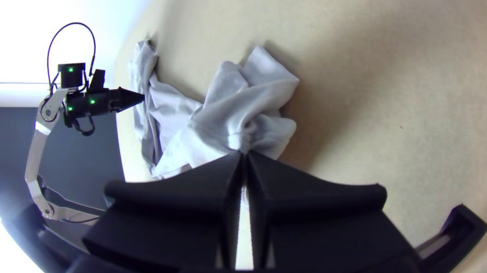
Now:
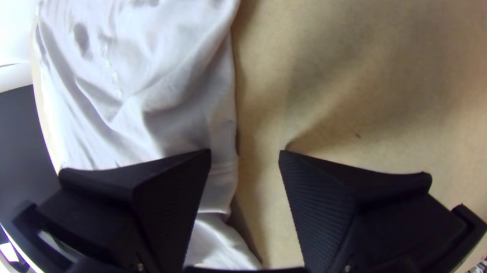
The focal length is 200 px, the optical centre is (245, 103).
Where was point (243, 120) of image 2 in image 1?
[337, 121]
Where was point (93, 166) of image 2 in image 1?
hidden
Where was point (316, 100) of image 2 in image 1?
[376, 107]
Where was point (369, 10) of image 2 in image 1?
[400, 54]
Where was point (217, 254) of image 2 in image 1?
hidden
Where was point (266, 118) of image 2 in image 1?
[350, 120]
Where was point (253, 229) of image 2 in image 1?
hidden
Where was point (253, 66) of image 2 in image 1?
[342, 91]
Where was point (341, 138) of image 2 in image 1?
[391, 129]
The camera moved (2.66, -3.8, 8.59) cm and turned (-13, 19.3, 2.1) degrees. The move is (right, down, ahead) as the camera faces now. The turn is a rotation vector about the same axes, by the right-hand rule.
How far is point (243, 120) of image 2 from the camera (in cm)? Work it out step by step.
Match in image 1: (337, 121)
Lens distortion: too large to triangulate
Estimated depth: about 11.7 cm
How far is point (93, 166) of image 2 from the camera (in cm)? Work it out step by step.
Match in image 1: hidden, so can't triangulate
Estimated depth: about 23.3 cm
